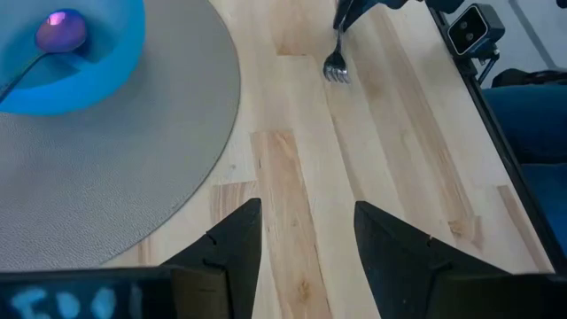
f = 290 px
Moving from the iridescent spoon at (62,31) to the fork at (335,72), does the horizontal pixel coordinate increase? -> yes
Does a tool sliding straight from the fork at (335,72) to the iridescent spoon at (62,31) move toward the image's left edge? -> yes
